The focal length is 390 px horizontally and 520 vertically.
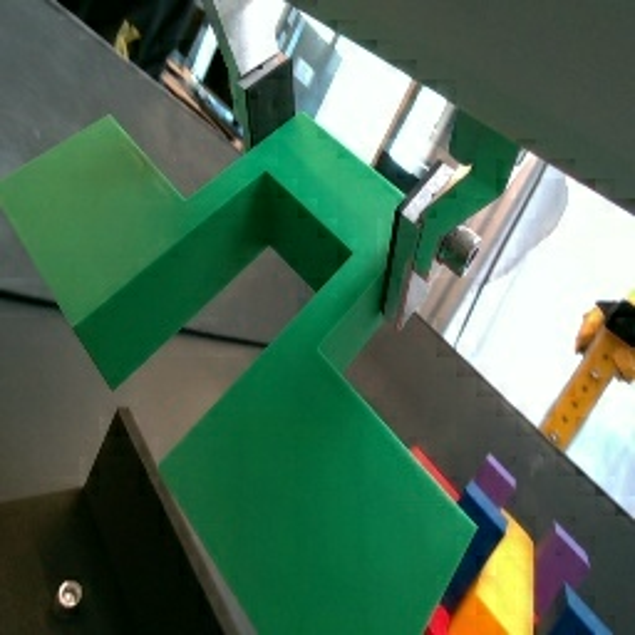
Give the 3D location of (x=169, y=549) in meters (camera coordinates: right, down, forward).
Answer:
(-0.062, 0.077, 0.170)

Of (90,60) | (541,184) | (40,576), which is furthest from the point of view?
(541,184)

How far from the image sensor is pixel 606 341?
1.633 ft

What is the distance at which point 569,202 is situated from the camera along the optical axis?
2.095 ft

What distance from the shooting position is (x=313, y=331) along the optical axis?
0.101 meters

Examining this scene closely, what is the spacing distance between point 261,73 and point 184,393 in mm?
263

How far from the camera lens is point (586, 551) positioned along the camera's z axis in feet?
1.443

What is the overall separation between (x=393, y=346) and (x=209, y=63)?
10.532ft

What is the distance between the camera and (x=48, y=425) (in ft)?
0.763

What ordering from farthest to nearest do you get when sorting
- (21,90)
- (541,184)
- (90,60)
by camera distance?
(541,184) → (90,60) → (21,90)

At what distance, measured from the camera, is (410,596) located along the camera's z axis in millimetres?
76

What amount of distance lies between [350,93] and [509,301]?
284.1cm

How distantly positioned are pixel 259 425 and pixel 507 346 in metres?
0.661

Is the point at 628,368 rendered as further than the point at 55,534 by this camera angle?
Yes

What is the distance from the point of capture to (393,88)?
9.692 feet

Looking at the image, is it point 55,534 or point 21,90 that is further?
point 21,90

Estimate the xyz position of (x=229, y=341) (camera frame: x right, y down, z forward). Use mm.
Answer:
(-102, 23, 487)

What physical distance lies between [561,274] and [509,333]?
109 millimetres

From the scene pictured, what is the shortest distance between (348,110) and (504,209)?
2787 mm

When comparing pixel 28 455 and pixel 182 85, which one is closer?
pixel 28 455

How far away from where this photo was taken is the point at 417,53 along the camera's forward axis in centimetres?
6.7

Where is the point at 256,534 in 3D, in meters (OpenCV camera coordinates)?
(-0.011, 0.034, 0.080)

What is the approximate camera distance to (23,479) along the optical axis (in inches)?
7.85
